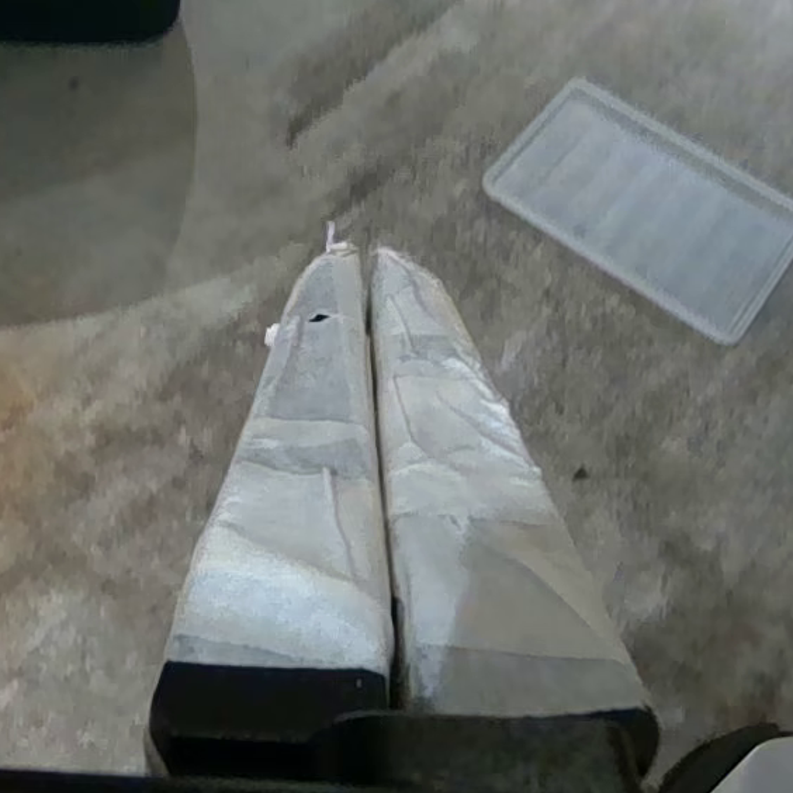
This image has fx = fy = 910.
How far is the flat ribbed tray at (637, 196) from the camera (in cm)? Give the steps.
True size ~ 27.6 cm
Edge pixels: (527, 126), (777, 285)
Apparent size = sqrt((777 - 527)**2 + (285 - 126)**2) = 296 px
Distance from the camera = focal length * true size / apparent size = 910 * 27.6 / 296 = 84.9 cm
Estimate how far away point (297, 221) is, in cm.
85.4
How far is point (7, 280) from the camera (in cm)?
82.1
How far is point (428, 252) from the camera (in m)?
0.82
